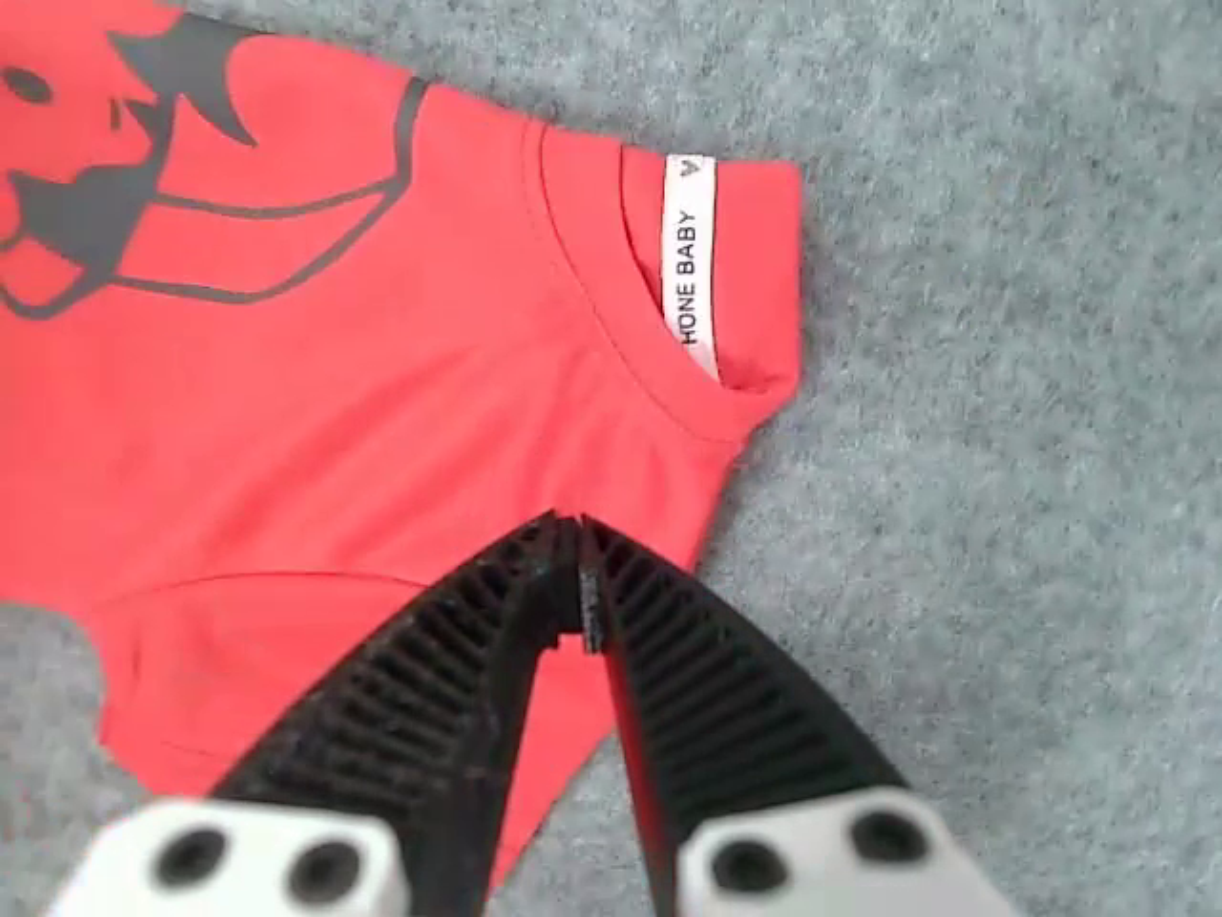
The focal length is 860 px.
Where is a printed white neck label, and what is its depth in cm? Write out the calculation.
Pixel: (688, 251)
Edge pixels: (687, 155), (689, 354)
Apparent span = √((689 - 687)² + (354 - 155)²) = 199 px
True span ≈ 4.4 cm
Distance from the camera = focal length × true span / apparent span = 860 × 4.4 / 199 = 19.0 cm
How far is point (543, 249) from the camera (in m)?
0.207
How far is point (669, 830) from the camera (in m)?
0.081
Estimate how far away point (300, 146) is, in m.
0.199
